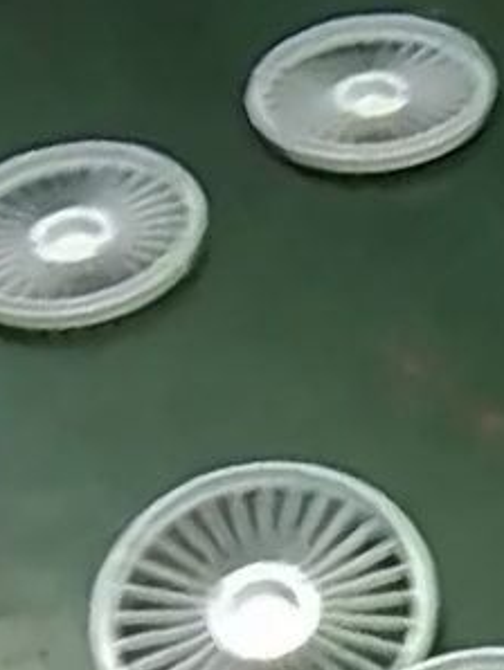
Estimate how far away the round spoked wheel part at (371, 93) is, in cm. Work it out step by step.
Opposite edges: (244, 93), (497, 93)
Actual size ≈ 9.6 cm
Size in the image = 497 − 244 = 253 px
Focal length ≈ 1460 px
Distance from the camera = focal length × actual size ÷ size in the image = 1460 × 9.6 ÷ 253 = 55.4 cm
